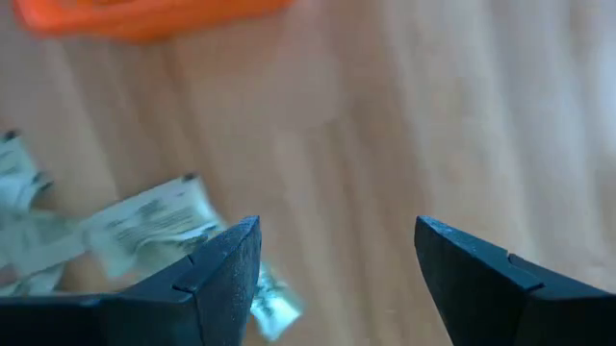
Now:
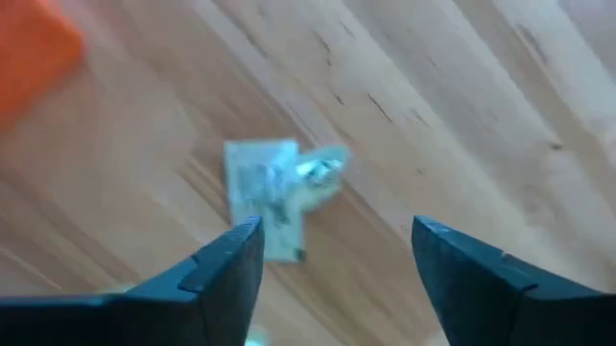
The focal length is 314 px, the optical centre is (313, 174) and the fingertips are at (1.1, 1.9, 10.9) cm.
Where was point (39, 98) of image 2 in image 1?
[236, 19]
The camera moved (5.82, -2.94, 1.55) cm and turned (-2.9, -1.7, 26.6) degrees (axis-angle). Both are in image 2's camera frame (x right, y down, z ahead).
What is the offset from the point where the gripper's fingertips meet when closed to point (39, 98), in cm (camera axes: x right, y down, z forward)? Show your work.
In image 1: (236, 19)
Lens distortion: small
Corrected for the turn = (236, 19) rotated by (2.9, 1.7, -26.6) degrees = (178, 51)
Shift in x = 178 − 39 = 139 px
Pixels from centre = 178 − 313 = -135 px
Depth = (focal length × move right − pixels from centre × move ahead) ÷ shift = (314 × 5.82 − (-135) × 1.55) ÷ 139 = (1827.48 − (-209.25)) ÷ 139 = 2036.73 ÷ 139 = 14.7 cm
Right of the camera ≈ -13.0 cm
Down from the camera ≈ -3.6 cm
Offset = (right, down, depth) − fingertips = (-13.0, -3.6, 14.7) − (1.1, 1.9, 10.9) = (-14.1, -5.5, 3.8) cm
Between the fingers? no
